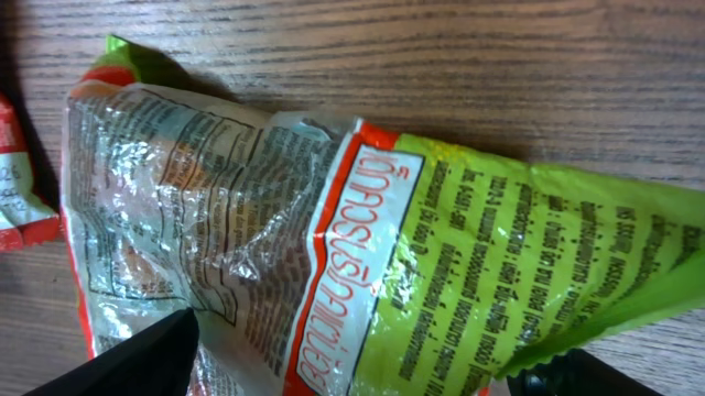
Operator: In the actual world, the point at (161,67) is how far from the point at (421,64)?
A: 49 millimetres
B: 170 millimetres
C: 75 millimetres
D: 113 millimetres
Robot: C
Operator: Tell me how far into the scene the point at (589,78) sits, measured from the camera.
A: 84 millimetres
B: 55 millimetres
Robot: A
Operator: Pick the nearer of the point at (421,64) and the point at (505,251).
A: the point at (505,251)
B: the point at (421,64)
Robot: A
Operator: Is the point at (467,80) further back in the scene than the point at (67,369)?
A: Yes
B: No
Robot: B
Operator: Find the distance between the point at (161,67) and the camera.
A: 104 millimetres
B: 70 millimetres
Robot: A
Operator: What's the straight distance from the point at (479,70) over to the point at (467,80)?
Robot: 4 millimetres
